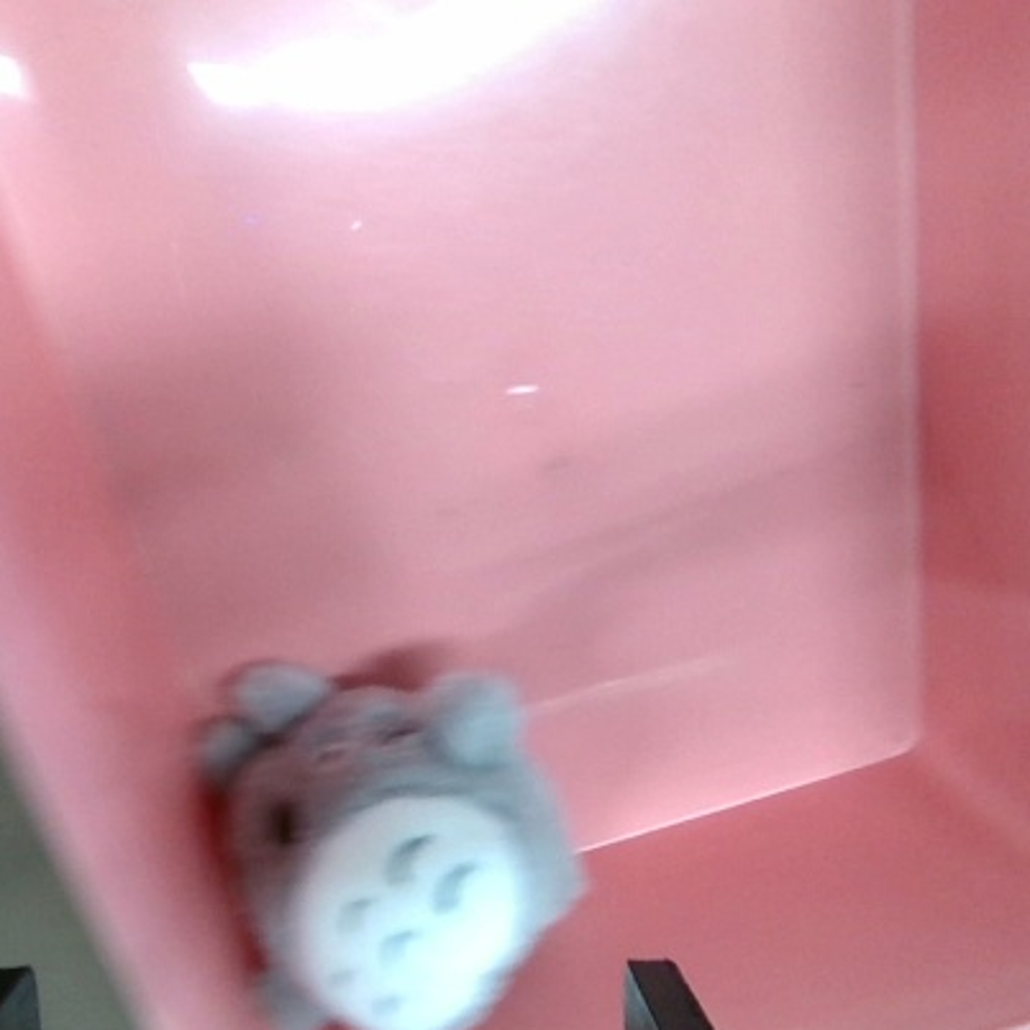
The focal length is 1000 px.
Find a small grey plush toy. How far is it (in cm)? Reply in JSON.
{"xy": [406, 859], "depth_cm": 22.8}
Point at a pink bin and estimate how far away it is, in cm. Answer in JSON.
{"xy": [713, 370], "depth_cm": 26.3}
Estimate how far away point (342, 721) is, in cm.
25.1
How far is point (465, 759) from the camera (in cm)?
23.4
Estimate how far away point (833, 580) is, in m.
0.294
